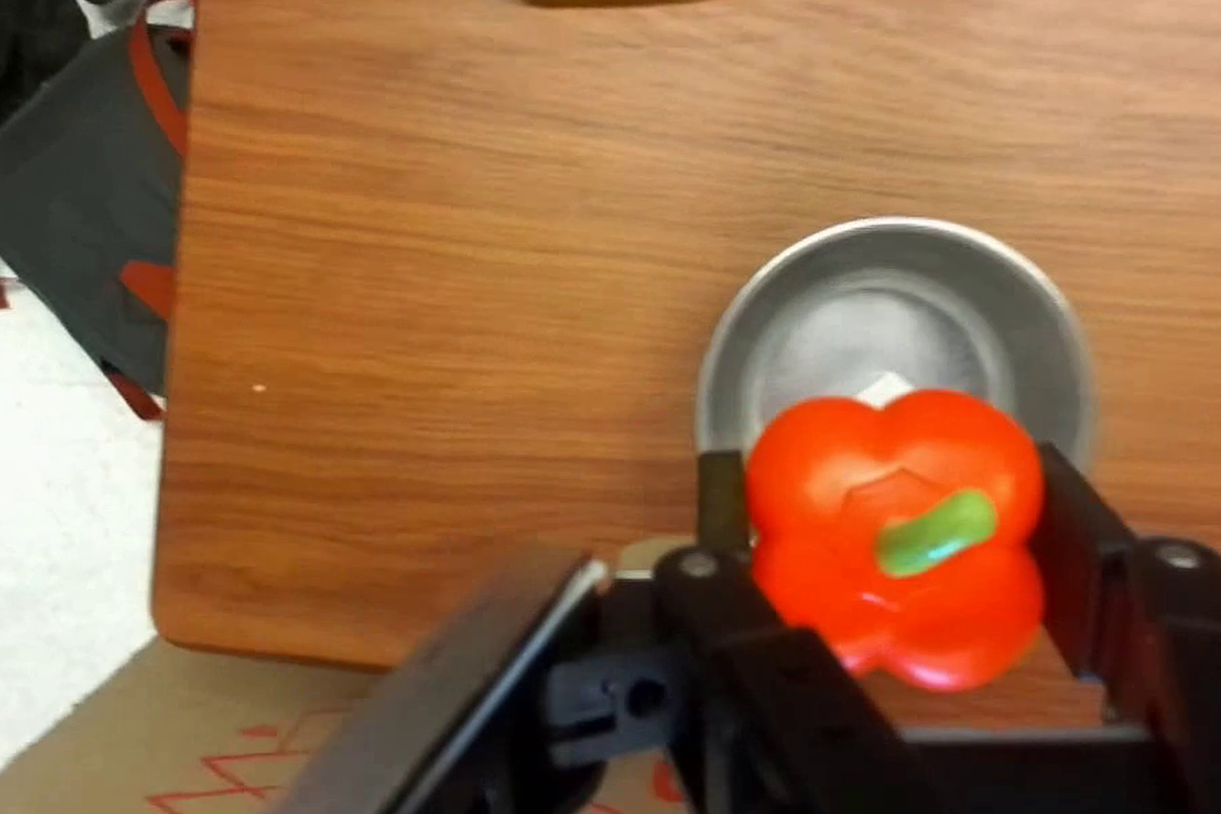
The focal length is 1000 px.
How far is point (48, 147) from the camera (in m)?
1.003
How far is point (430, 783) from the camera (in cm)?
8.8
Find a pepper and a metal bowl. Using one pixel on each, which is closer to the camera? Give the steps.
Pepper: pixel (833, 594), depth ≈ 14.9 cm
Metal bowl: pixel (745, 337), depth ≈ 31.9 cm
Depths: 14.9 < 31.9
Closer: pepper
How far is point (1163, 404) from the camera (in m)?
0.357
